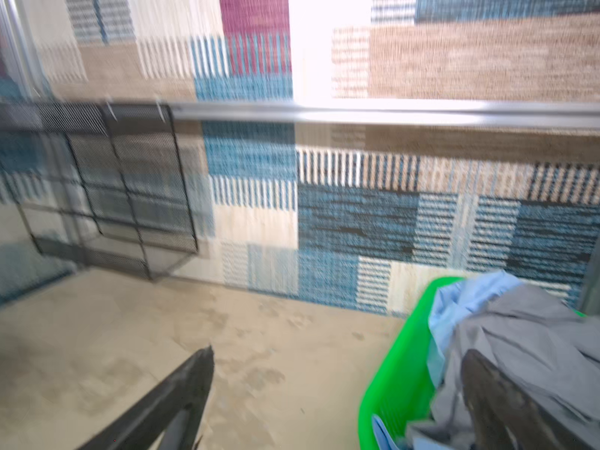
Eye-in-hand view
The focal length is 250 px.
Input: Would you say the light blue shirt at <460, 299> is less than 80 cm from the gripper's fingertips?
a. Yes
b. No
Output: a
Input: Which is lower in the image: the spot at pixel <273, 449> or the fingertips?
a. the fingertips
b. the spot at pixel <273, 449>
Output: b
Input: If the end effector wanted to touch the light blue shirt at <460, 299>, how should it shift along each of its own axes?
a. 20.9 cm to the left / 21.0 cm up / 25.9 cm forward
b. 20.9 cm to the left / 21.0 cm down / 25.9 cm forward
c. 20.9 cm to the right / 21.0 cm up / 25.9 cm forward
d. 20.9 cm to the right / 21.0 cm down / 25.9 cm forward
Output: d
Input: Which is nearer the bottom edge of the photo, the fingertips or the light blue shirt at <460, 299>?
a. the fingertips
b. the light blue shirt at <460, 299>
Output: a
